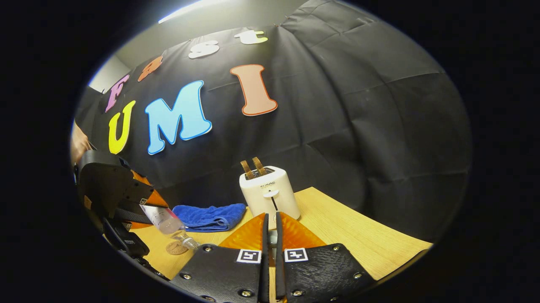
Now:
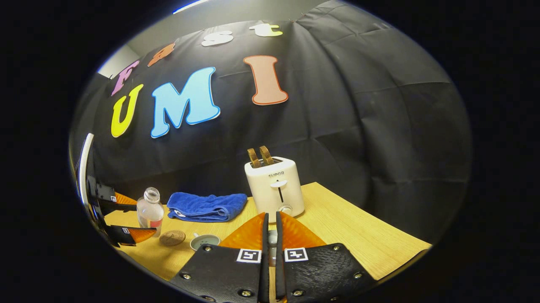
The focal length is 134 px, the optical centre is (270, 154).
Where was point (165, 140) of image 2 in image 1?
[162, 156]
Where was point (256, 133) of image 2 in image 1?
[249, 143]
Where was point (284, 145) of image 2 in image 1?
[277, 153]
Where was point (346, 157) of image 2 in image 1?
[340, 159]
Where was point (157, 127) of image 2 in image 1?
[153, 144]
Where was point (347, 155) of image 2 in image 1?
[341, 157]
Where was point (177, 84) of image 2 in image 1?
[168, 100]
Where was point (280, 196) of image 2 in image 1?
[274, 205]
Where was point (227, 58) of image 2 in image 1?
[214, 70]
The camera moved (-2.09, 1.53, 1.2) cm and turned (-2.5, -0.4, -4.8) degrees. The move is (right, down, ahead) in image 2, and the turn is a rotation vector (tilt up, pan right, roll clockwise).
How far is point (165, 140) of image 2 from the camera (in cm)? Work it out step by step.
Same point in image 1: (162, 156)
Lens distortion: too large to triangulate
Depth by eye ≈ 43.8 cm
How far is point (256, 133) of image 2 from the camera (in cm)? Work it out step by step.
Same point in image 1: (249, 143)
Lens distortion: small
With the camera's turn undone = (249, 143) rotated by (2.5, 0.4, 4.8) degrees = (251, 135)
Parallax in x = 251 - 256 = -5 px, too small to triangulate
Depth by eye ≈ 51.6 cm
